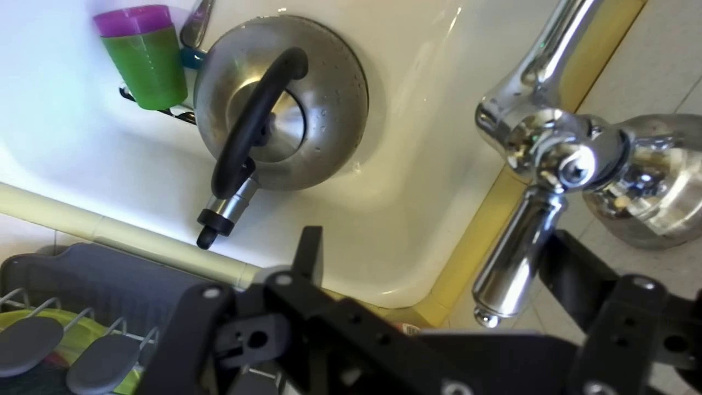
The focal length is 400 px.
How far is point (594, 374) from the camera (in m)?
0.072
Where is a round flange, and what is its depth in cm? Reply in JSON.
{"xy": [658, 186], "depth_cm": 18.8}
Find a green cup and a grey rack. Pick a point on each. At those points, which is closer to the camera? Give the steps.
Green cup: pixel (148, 69), depth ≈ 44.1 cm
Grey rack: pixel (105, 274), depth ≈ 38.6 cm
Comparison: 38.6 < 44.1
Closer to the camera: grey rack
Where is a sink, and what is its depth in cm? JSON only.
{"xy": [408, 236], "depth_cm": 46.7}
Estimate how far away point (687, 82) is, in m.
0.220
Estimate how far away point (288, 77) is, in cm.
29.9
